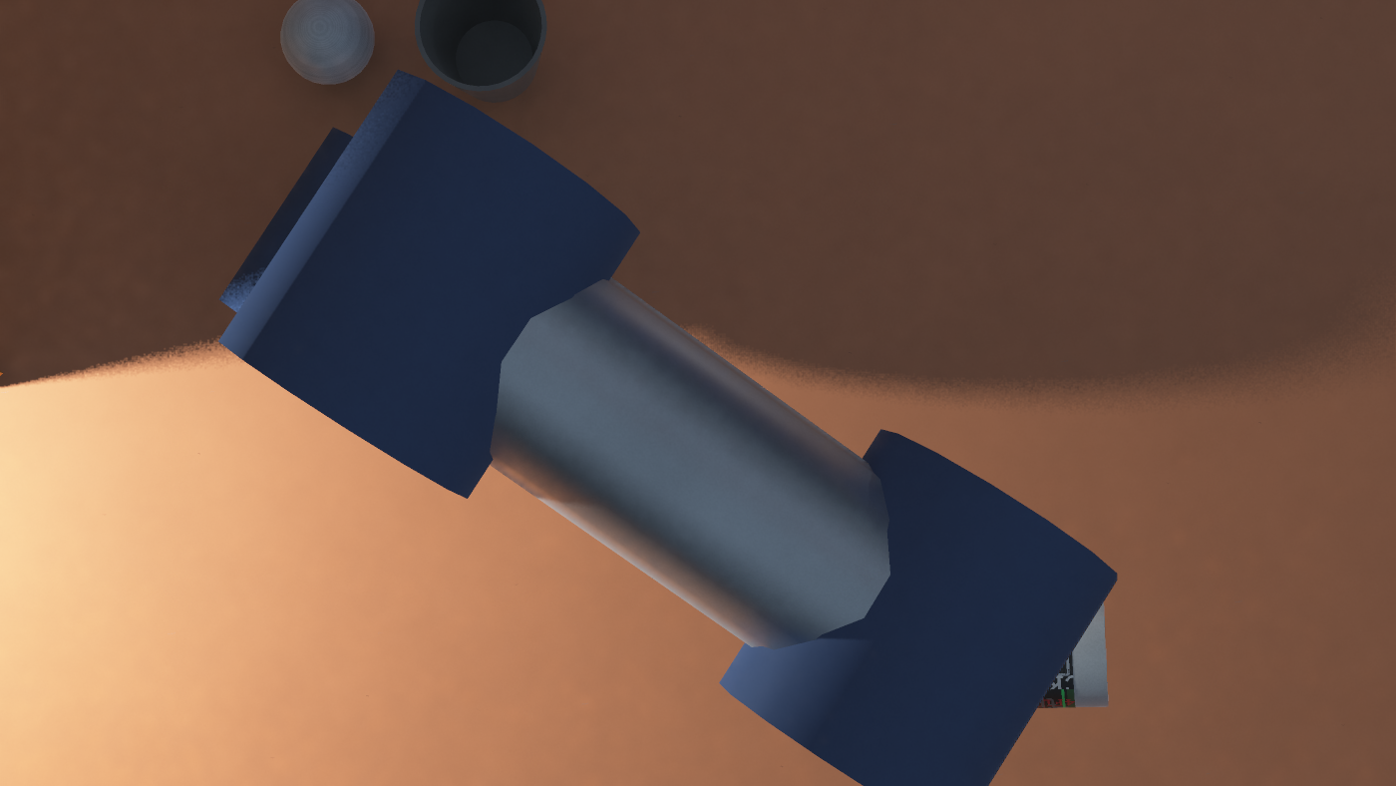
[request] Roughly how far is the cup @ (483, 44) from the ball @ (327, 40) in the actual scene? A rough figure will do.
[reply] In the real scene, the cup @ (483, 44) and the ball @ (327, 40) are separated by 0.1 m, point to point.
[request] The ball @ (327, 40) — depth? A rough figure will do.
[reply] Looking through the camera, the ball @ (327, 40) is about 1.2 m away.
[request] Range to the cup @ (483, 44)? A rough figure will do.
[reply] The cup @ (483, 44) sits 1.3 m from the camera.
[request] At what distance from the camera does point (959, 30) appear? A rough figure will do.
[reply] The z-distance from the camera to point (959, 30) is 1.3 m.
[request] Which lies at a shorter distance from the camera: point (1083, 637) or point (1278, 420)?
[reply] Comparing how far point (1083, 637) and point (1278, 420) are from the camera, the nearer is point (1083, 637).
